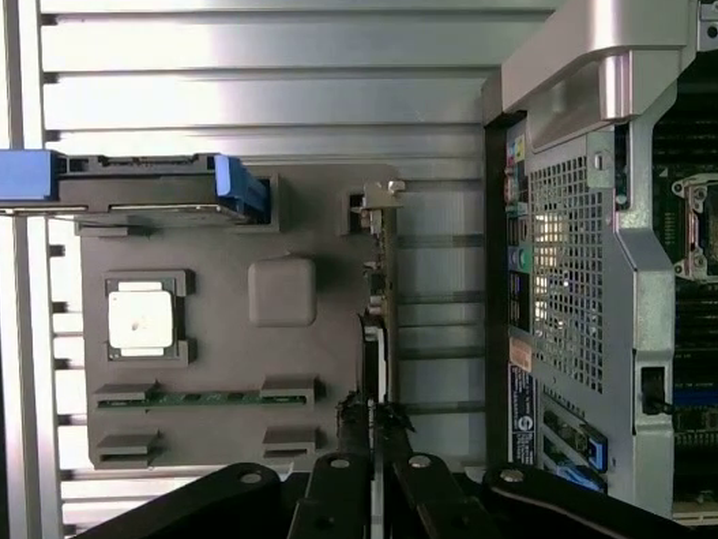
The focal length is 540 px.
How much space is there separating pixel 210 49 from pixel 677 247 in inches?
13.84

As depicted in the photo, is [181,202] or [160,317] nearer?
[181,202]

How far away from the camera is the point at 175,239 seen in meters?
0.365

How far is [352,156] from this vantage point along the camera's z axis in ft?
1.234

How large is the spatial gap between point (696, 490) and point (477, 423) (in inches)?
6.23

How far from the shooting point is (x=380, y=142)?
37.6 centimetres

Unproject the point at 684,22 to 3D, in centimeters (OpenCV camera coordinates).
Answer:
(13.0, -9.8, 21.2)

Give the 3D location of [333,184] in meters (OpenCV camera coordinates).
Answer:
(-0.018, -0.058, 0.370)

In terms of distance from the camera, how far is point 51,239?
368 millimetres

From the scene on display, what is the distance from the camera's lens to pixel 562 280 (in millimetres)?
286

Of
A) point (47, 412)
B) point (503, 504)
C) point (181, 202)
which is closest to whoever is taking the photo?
point (503, 504)

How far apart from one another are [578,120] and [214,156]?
6.81 inches

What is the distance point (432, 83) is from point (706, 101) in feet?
0.612

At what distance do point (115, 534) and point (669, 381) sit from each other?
21.5 centimetres

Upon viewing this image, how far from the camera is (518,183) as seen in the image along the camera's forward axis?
34.4 cm

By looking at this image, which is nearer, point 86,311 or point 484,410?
point 86,311

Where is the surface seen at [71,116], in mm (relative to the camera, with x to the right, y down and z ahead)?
(-201, -107, 366)

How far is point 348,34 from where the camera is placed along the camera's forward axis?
37.1 centimetres

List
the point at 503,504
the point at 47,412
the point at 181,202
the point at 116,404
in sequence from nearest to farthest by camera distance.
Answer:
the point at 503,504 → the point at 181,202 → the point at 116,404 → the point at 47,412

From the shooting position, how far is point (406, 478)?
10.3 centimetres

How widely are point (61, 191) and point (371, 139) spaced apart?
214 mm

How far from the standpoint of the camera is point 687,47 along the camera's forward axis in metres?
0.215
